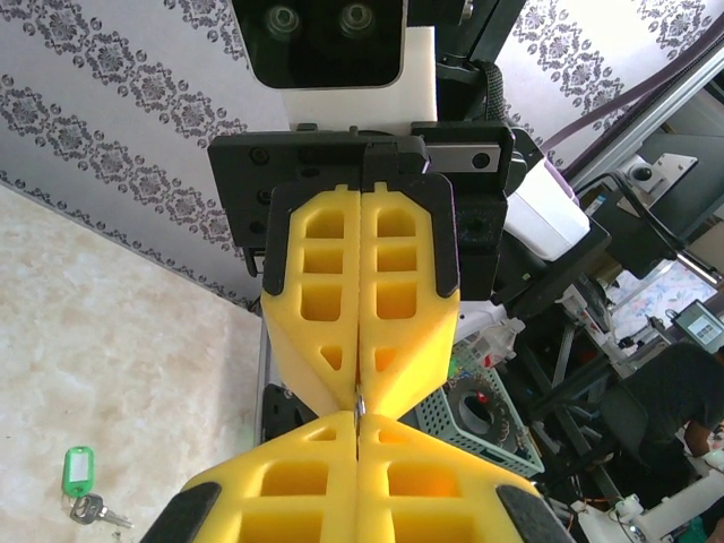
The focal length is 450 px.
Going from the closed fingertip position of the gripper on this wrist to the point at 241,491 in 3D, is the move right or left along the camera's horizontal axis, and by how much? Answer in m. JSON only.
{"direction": "left", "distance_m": 0.017}

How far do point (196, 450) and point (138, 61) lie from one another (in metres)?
0.501

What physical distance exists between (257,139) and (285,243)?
1.77 inches

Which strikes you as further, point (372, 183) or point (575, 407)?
point (575, 407)

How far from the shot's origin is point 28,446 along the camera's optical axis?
38.9 cm

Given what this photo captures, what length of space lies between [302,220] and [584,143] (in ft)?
2.449

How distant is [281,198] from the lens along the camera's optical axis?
131 millimetres

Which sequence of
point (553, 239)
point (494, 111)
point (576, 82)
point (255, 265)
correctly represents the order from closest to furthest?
point (255, 265)
point (494, 111)
point (553, 239)
point (576, 82)

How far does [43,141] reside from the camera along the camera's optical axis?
62.6cm

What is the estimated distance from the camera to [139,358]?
533 mm

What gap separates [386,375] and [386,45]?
3.38 inches

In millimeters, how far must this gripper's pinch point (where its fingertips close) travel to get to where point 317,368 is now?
19

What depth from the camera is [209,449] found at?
508 millimetres

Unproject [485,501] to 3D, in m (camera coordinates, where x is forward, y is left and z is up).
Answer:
(0.060, -0.018, -0.031)

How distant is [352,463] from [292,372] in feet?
0.164

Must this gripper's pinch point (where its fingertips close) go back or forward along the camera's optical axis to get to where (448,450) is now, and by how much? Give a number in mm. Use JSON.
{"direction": "back", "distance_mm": 20}

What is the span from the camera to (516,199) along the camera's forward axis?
1.086 feet

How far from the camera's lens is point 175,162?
665 mm

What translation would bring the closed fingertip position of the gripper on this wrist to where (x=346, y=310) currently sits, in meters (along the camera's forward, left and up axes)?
(0.018, 0.003, 0.025)

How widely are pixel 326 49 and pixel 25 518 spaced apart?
0.430m

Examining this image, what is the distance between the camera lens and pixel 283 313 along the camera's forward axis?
11.2 cm

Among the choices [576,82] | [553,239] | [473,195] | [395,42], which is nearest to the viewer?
[395,42]

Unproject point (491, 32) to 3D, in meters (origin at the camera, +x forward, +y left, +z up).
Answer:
(0.208, -0.065, 0.114)

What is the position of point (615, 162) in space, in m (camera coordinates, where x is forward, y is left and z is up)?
(0.717, -0.425, 0.183)

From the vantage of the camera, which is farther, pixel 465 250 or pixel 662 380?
pixel 662 380

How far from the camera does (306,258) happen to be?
12.2 cm

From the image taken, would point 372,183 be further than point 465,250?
No
